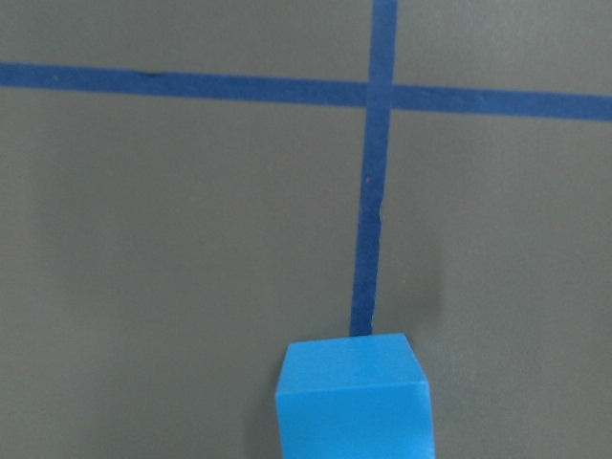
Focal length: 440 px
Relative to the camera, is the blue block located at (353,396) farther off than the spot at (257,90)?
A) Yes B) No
B) No
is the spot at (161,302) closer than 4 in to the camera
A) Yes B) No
B) No
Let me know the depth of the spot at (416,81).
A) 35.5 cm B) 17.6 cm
B) 17.6 cm
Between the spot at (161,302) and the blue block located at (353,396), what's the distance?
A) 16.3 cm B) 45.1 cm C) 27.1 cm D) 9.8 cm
D) 9.8 cm
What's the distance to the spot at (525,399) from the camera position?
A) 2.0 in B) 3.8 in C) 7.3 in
C) 7.3 in
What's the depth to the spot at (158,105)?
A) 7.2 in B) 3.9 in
A) 7.2 in
